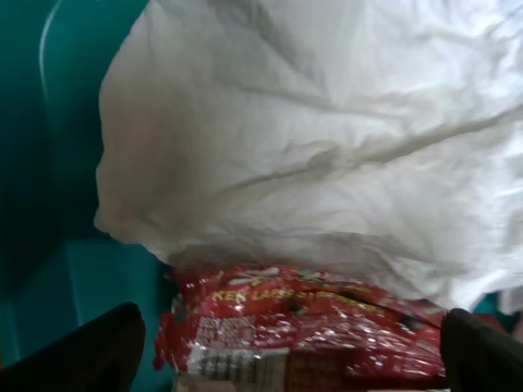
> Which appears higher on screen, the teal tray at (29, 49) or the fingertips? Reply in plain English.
In the photo, the teal tray at (29, 49) appears higher than the fingertips.
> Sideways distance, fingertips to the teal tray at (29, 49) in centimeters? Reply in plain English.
The left/right displacement of the teal tray at (29, 49) relative to the tool tip is 7.4 cm left.
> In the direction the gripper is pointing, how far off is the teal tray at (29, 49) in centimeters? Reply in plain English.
The forward offset of the teal tray at (29, 49) from the gripper's fingertips along the gripper's axis is 3.6 cm.
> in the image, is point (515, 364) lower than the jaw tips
Yes.
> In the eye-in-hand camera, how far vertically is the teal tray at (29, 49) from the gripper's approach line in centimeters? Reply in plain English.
In end-effector coordinates, the vertical delta from the gripper's pointing axis to the teal tray at (29, 49) is 6.6 cm up.
